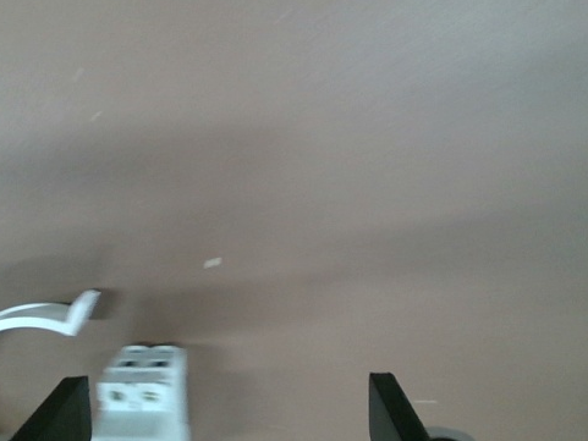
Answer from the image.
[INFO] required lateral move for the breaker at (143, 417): left
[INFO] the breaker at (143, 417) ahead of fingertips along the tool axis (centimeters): 7.3
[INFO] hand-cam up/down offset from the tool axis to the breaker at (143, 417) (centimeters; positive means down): +5.5
